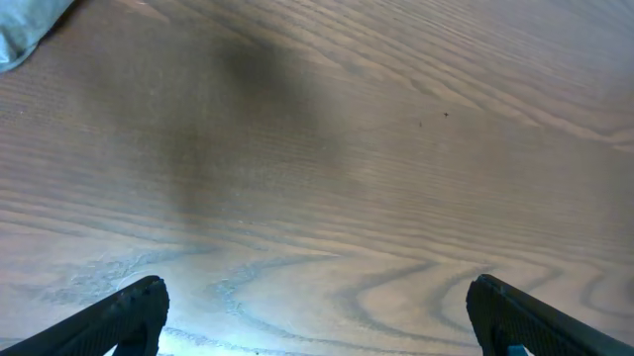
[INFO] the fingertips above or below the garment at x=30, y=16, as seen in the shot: Below.
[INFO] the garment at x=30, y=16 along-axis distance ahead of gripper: 158 mm.
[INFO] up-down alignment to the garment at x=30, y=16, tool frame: Up by 76 mm.
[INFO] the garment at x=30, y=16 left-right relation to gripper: Left.
